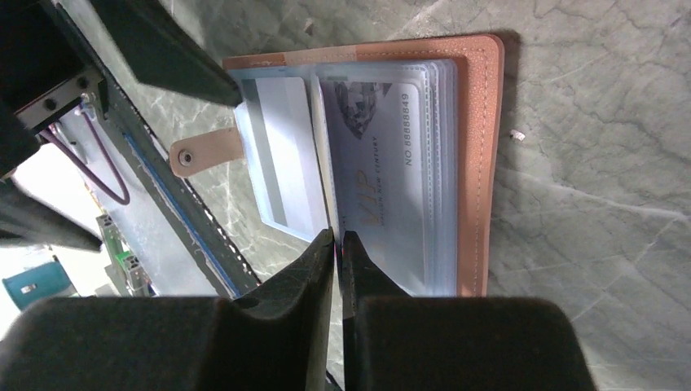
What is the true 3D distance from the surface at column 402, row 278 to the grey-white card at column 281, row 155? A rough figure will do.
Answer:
9cm
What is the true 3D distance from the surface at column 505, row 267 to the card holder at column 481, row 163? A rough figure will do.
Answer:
5cm
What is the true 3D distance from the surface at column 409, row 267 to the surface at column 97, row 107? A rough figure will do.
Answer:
46cm
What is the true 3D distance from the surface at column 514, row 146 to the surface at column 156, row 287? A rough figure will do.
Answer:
79cm
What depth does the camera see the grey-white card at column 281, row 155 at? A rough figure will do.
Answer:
19cm
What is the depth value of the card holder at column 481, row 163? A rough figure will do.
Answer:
12cm
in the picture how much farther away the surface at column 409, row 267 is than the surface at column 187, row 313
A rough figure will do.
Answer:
11cm
